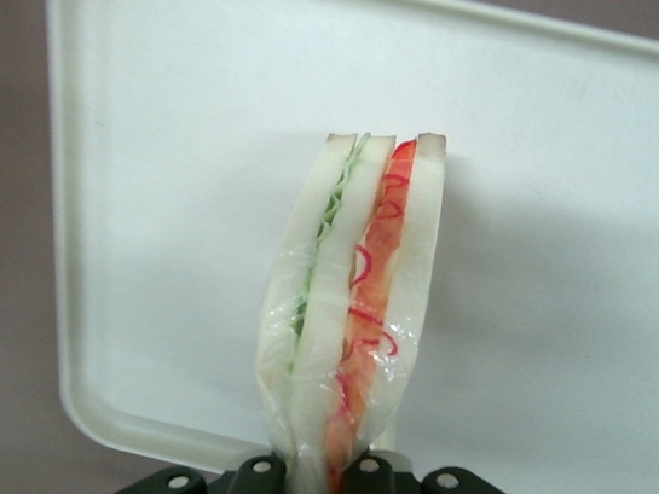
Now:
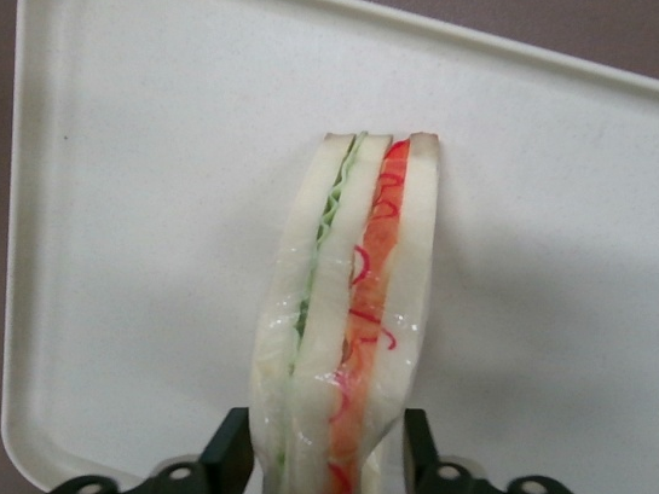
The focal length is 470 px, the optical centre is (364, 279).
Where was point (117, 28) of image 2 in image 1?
[140, 17]
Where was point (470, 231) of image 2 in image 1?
[473, 184]
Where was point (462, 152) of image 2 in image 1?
[462, 113]
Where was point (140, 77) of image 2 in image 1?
[165, 62]
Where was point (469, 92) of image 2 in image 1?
[466, 57]
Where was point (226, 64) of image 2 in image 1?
[243, 45]
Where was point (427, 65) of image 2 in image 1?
[427, 35]
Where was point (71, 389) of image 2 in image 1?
[120, 352]
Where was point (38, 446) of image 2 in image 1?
[94, 405]
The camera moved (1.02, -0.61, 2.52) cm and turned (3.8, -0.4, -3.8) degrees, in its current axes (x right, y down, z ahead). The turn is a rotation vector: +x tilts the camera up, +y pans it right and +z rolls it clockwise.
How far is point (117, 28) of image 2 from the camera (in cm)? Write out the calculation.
Same point in image 1: (140, 17)
Lens distortion: small
With the camera's turn undone = (140, 17) rotated by (-3.8, 0.4, 3.8) degrees = (168, 44)
Parallax in x = 168 - 117 = 51 px
Pixels from centre = 168 - 364 = -196 px
Depth = (focal length * move right - pixels from centre * move ahead) / parallax = (470 * 1.02 - (-196) * 2.52) / 51 = (479.4 - (-493.92)) / 51 = 973.32 / 51 = 19.1 cm
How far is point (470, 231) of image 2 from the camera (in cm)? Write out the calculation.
Same point in image 1: (473, 184)
Lens distortion: small
With the camera's turn undone = (473, 184) rotated by (-3.8, 0.4, 3.8) degrees = (480, 223)
Parallax in x = 480 - 470 = 10 px
Pixels from centre = 480 - 364 = 116 px
Depth = (focal length * move right - pixels from centre * move ahead) / parallax = (470 * 1.02 - 116 * 2.52) / 10 = (479.4 - 292.32) / 10 = 187.08 / 10 = 18.7 cm
